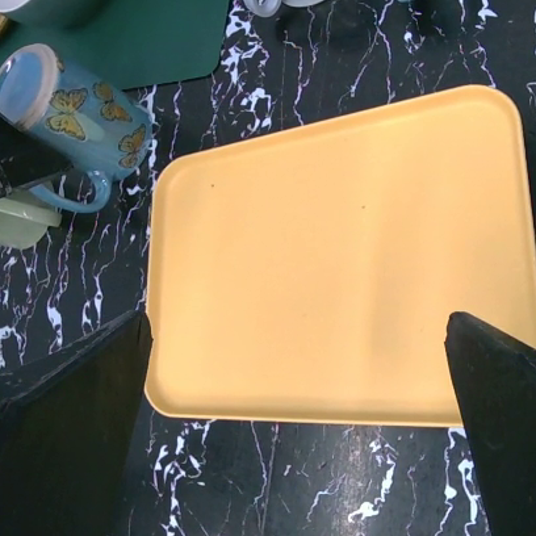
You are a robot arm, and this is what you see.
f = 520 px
Knock the light blue cup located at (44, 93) into the handle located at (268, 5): which way does the handle go on camera, left or right?
(a) right
(b) left
a
If the handle were knocked directly away from the light blue cup, would it slide toward the right or left edge of the picture?
(a) right
(b) left
a
